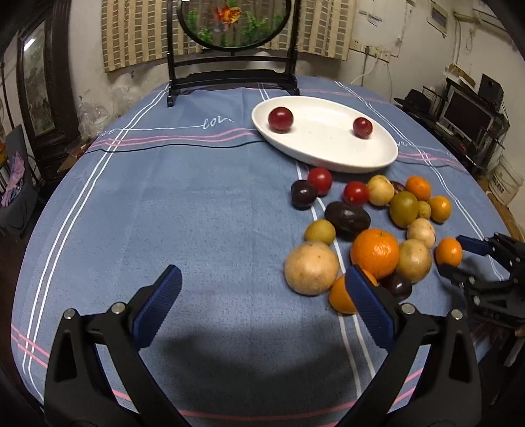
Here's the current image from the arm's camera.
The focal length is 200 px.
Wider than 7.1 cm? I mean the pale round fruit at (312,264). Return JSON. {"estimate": false}
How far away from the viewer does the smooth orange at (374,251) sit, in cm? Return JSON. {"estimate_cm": 14.1}
